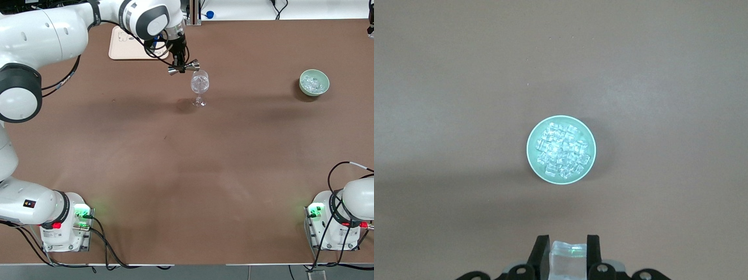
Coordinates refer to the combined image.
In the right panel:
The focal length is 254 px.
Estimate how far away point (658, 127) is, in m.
0.533
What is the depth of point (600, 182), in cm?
54.9
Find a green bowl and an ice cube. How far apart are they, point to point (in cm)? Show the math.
Green bowl: pixel (533, 160), depth ≈ 50.3 cm
Ice cube: pixel (567, 261), depth ≈ 15.6 cm
Offset in the image plane ≈ 10.8 cm
Depth offset = 50.3 − 15.6 = 34.7 cm
Total distance = √(offset in the image plane² + depth offset²) = √(10.8² + 34.7²) = 36.3 cm
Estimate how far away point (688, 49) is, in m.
0.513
